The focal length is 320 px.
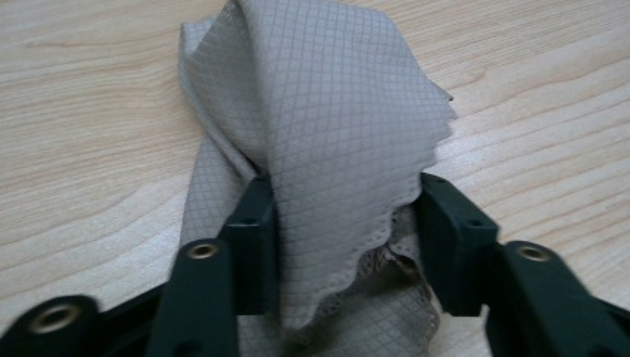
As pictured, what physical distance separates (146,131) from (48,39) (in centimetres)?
7.9

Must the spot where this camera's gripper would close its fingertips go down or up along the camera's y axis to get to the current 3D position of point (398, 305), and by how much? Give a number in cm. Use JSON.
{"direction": "down", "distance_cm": 2.6}

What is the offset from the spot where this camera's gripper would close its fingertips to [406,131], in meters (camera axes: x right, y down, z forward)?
(0.014, -0.020, -0.030)

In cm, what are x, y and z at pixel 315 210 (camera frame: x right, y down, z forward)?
(0.0, 0.7, 7.7)

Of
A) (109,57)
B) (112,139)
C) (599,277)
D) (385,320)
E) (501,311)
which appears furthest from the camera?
(109,57)

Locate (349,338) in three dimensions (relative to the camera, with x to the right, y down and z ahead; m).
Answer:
(0.009, 0.041, 0.082)

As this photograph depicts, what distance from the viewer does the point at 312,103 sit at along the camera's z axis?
0.255ft

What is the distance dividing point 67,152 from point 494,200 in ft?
0.536

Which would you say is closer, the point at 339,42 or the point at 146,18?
the point at 339,42

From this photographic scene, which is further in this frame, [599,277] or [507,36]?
[507,36]

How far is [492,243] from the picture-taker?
68 mm

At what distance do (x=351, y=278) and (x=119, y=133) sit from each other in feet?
0.361

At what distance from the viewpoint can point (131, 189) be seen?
11.7 centimetres

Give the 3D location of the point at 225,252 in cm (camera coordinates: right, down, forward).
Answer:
(-1.8, 1.5, 6.6)

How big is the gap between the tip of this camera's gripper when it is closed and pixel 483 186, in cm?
5.5

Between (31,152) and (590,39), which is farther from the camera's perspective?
(590,39)

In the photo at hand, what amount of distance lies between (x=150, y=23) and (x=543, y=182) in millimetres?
191

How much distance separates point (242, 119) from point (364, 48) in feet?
0.134

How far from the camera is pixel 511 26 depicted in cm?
16.6

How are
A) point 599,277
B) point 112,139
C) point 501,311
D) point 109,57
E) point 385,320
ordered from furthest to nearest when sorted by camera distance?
point 109,57 > point 112,139 > point 599,277 > point 385,320 > point 501,311

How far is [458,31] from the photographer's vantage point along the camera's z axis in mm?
162

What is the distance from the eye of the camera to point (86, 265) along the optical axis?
0.104 m

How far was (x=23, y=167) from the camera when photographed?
120 mm

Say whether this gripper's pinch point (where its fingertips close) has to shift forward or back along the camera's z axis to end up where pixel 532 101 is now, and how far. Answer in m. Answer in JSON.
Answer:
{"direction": "forward", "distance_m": 0.028}

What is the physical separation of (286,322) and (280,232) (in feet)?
0.069

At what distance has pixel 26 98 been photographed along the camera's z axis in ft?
0.444

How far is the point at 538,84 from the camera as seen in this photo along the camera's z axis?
0.147 metres
